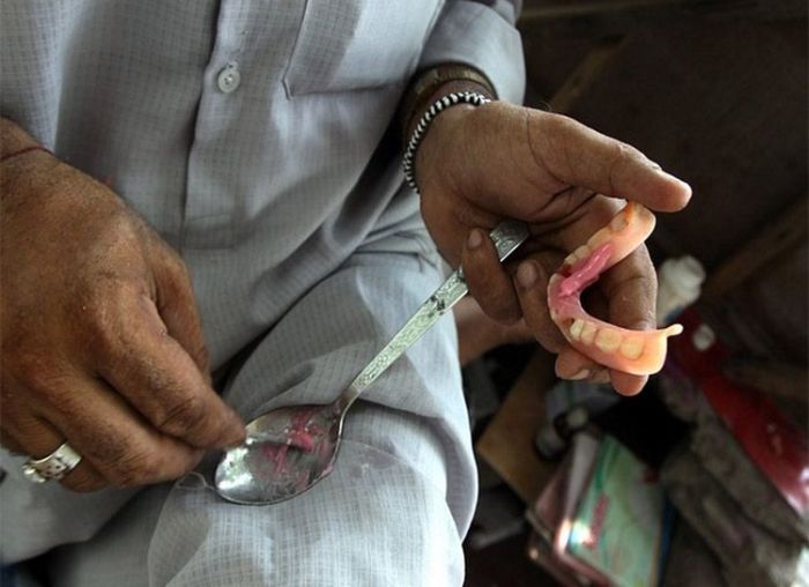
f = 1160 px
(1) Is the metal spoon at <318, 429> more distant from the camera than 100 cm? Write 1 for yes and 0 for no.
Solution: 0
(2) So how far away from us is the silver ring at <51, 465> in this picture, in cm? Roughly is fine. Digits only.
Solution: 47
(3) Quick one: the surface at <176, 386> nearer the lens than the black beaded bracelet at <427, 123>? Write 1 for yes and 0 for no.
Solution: 1
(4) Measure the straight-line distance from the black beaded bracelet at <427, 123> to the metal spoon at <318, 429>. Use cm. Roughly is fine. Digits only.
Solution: 15
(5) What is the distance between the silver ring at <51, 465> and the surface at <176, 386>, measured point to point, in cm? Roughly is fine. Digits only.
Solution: 6
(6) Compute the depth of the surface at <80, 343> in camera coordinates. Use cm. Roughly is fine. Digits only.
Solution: 44
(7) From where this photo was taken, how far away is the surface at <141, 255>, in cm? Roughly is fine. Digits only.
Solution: 45
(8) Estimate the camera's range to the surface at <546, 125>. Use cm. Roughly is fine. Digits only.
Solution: 46
